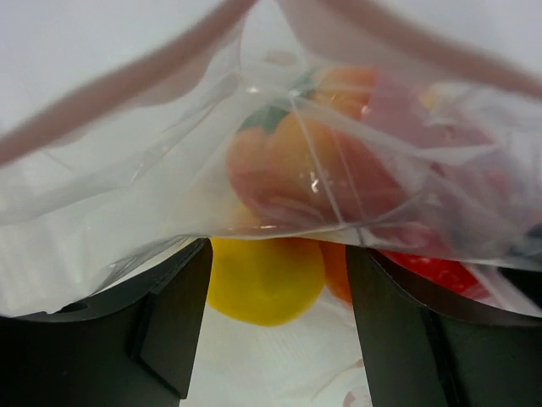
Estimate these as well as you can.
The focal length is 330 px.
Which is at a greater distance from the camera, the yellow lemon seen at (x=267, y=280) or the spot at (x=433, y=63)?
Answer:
The spot at (x=433, y=63).
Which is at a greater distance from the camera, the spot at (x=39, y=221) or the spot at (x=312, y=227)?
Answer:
The spot at (x=39, y=221).
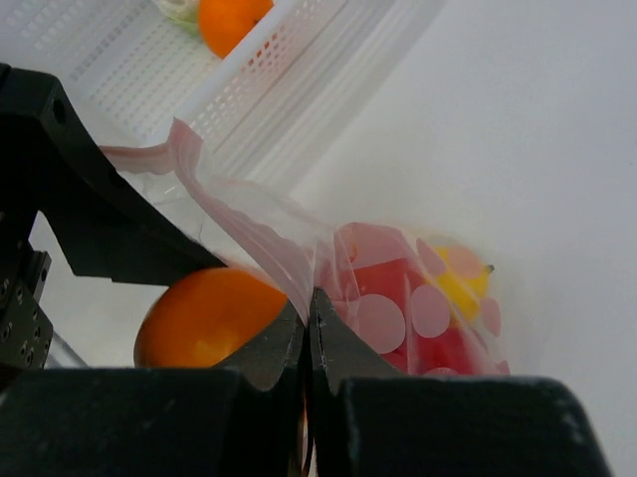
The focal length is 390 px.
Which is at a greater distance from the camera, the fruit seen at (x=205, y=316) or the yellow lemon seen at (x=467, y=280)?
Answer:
The yellow lemon.
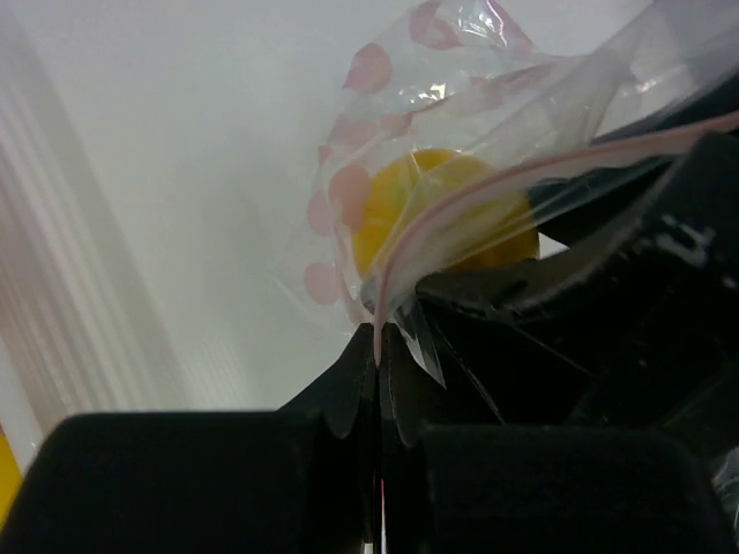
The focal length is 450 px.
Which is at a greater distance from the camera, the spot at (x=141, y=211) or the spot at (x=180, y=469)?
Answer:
The spot at (x=141, y=211).
